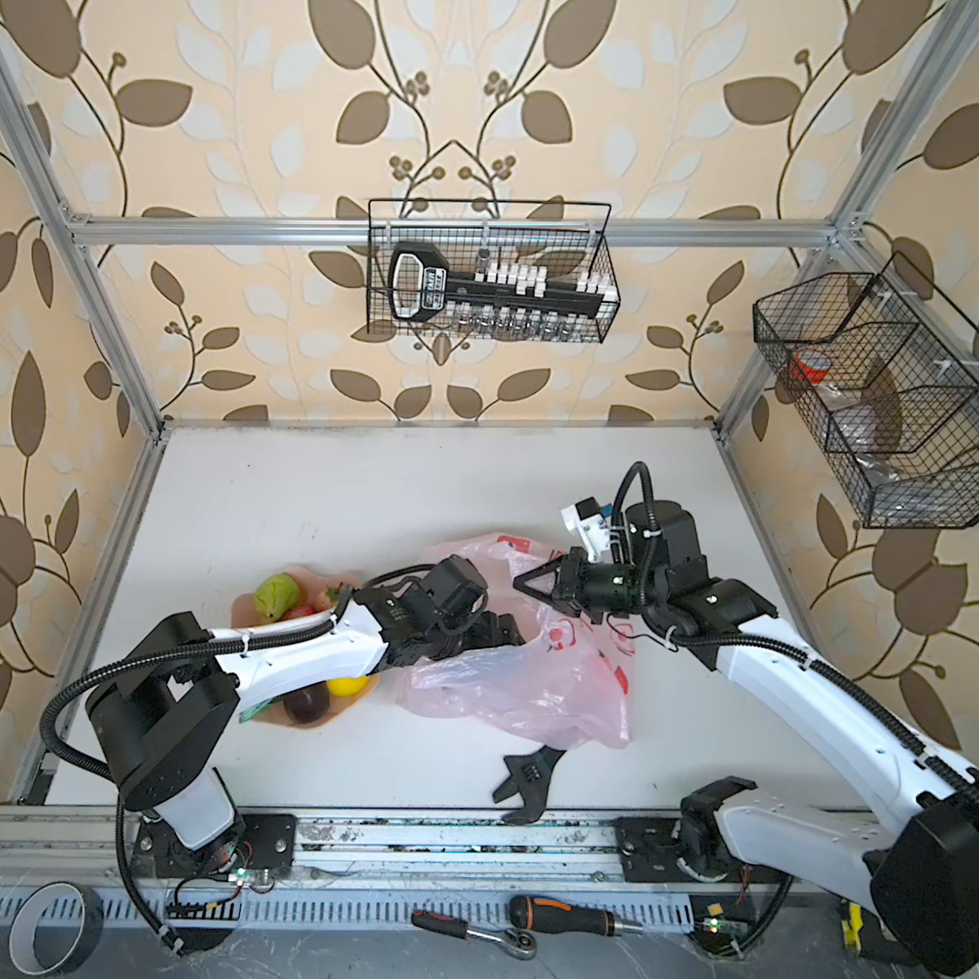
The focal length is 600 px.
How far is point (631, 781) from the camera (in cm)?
80.6
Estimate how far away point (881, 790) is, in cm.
43.7
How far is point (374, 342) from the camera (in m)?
1.104
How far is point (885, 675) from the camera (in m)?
0.862
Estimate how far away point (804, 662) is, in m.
0.509
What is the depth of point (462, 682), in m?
0.694
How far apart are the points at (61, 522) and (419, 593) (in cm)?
64.3
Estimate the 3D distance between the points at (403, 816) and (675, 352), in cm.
91.6
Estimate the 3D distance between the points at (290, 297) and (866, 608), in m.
1.031
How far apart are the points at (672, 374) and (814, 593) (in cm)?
45.8
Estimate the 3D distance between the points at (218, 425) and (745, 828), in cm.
107.5
